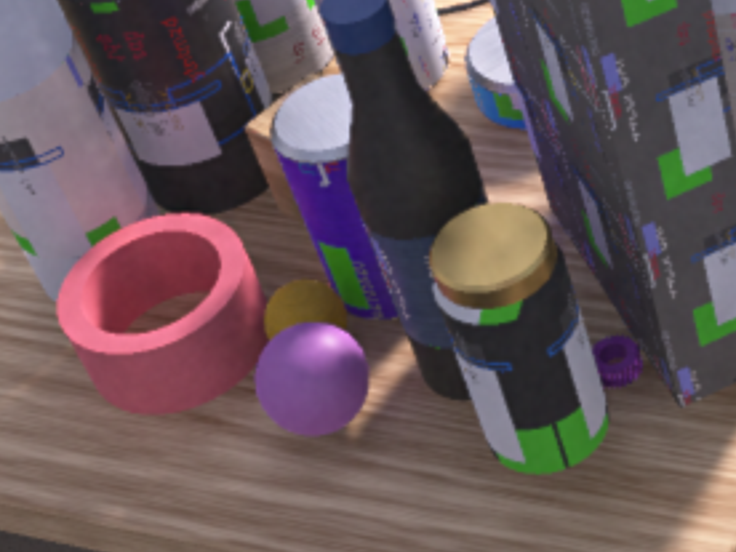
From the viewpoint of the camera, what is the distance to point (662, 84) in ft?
2.697

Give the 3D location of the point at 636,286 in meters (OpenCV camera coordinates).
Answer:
(0.127, 0.005, 0.927)

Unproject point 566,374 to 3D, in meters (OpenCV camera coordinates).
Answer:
(0.091, 0.045, 0.901)

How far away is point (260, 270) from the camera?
3.635 ft

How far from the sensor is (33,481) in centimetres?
104.0

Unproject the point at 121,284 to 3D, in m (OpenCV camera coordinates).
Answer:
(-0.132, 0.004, 1.090)

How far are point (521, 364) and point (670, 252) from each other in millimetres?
85

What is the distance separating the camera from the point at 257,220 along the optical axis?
1.139 meters

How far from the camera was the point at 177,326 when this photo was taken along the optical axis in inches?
40.18

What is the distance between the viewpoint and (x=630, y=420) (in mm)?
955

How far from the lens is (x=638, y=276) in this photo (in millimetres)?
909

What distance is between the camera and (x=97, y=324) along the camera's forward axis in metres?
1.074

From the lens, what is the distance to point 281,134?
988mm
